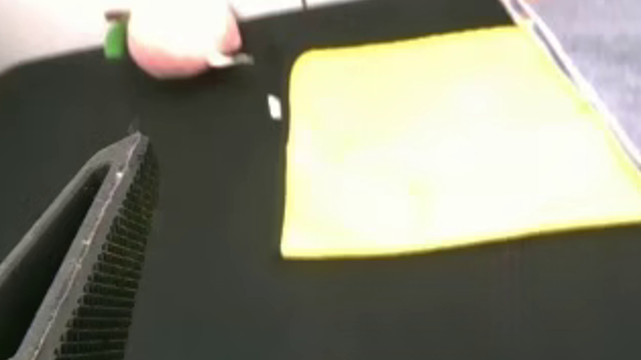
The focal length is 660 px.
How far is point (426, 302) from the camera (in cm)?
46.9
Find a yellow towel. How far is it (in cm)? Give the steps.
Position in the image: (454, 153)
Edges: (287, 161), (601, 121)
Size in pixels = √((601 - 287)² + (161 - 121)²) = 317 px
True size ≈ 27.5 cm
Depth = focal length × true size / size in pixels = 660 × 27.5 / 317 = 57.3 cm
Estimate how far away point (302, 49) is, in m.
0.690
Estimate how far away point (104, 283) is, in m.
0.102
